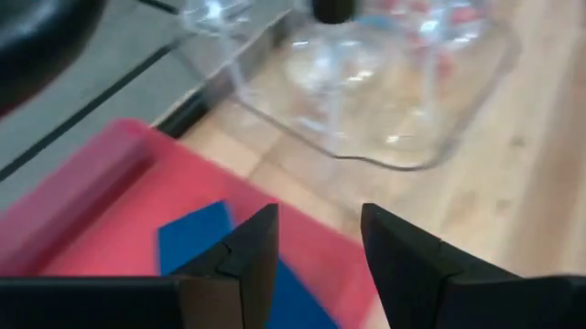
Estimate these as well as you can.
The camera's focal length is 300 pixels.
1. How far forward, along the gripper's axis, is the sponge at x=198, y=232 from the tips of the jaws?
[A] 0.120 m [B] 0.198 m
A
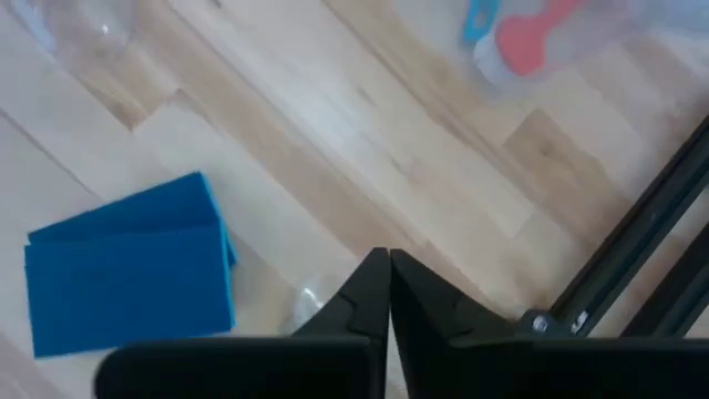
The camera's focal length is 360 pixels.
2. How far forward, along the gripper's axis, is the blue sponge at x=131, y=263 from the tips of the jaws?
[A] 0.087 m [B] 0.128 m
A
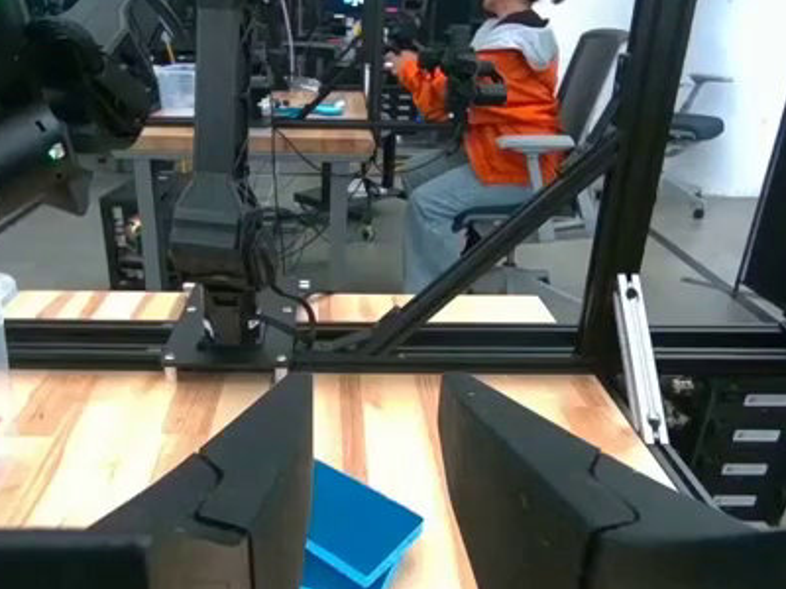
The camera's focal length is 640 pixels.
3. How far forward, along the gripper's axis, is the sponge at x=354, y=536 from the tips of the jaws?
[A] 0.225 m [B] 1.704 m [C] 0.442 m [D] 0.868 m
A
